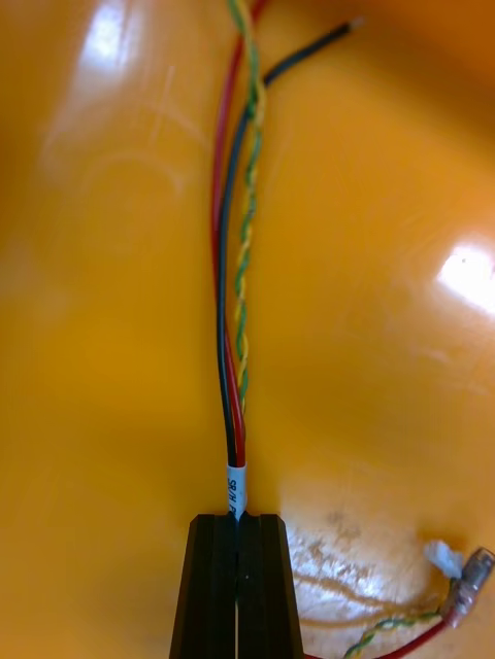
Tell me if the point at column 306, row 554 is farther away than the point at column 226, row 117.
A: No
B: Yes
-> B: Yes
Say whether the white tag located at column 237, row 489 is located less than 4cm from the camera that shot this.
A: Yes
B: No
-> B: No
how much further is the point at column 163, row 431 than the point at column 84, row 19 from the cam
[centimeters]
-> 2.1cm.
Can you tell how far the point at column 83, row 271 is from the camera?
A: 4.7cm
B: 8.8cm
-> B: 8.8cm
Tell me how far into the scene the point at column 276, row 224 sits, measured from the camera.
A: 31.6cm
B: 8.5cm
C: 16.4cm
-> B: 8.5cm
